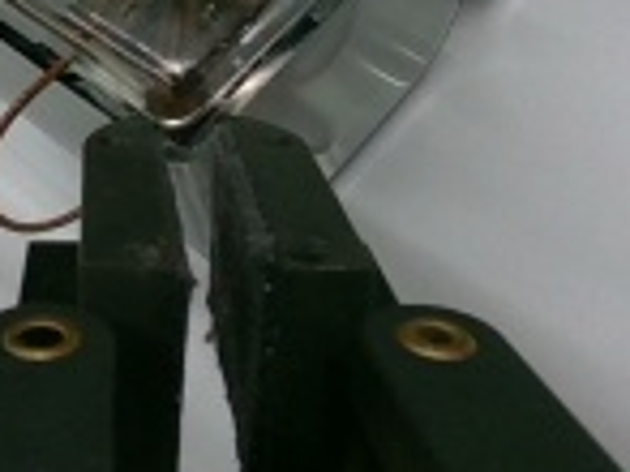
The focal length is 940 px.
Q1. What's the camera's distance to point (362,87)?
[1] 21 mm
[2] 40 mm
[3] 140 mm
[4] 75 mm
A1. [3] 140 mm

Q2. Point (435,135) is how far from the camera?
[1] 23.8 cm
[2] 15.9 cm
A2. [2] 15.9 cm

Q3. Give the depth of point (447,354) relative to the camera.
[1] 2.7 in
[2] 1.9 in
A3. [1] 2.7 in

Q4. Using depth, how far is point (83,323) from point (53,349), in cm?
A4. 0.3 cm

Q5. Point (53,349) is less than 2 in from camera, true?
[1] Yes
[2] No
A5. [2] No

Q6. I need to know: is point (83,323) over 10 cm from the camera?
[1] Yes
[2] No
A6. [2] No

